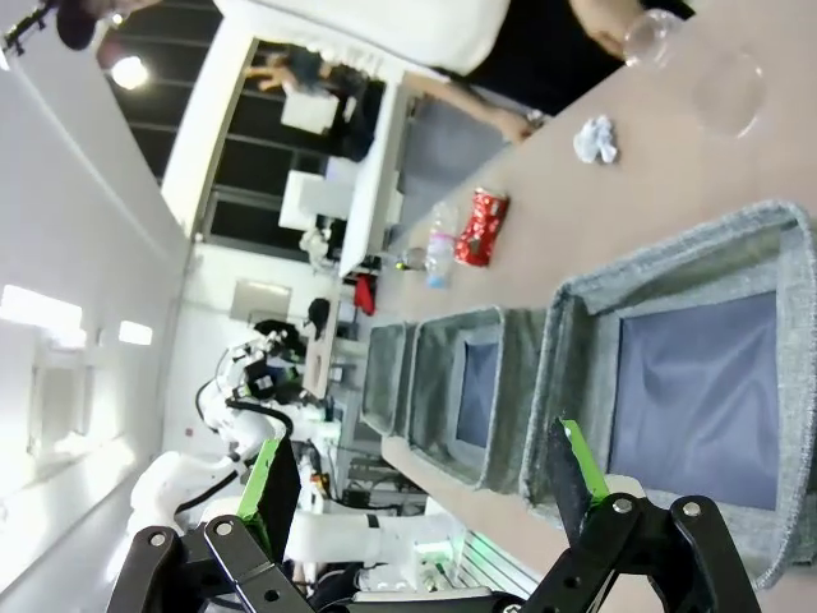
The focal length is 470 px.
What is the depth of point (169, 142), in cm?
487.4
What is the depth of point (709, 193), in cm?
33.9
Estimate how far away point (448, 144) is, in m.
3.797
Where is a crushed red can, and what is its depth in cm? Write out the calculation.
Pixel: (489, 204)
Edges: (468, 264), (494, 191)
Apparent size = sqrt((494 - 468)^2 + (264 - 191)^2) = 77 px
Physical size: about 12.2 cm
Depth = focal length * physical size / apparent size = 470 * 12.2 / 77 = 74.5 cm
